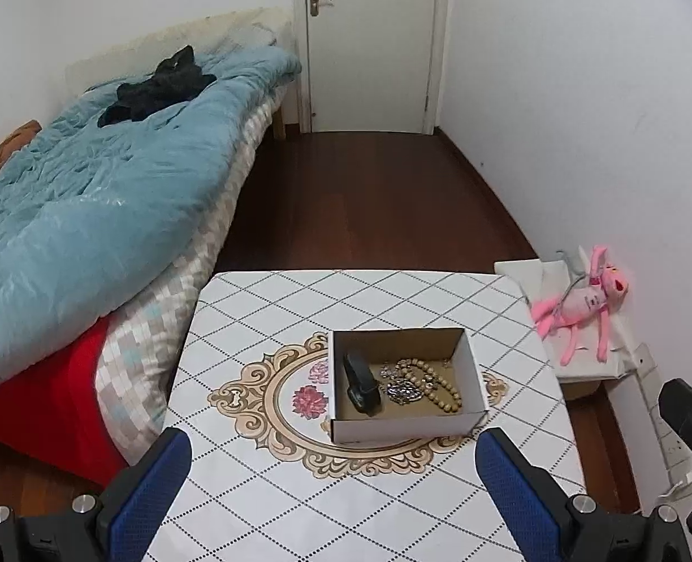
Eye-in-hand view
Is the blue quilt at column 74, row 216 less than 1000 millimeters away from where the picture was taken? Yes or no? Yes
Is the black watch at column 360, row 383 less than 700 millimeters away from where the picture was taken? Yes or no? Yes
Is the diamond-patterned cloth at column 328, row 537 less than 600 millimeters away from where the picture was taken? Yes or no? Yes
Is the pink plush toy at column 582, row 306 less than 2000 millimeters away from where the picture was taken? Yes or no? Yes
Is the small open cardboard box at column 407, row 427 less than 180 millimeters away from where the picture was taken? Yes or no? No
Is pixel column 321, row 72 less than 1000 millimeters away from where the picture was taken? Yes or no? No
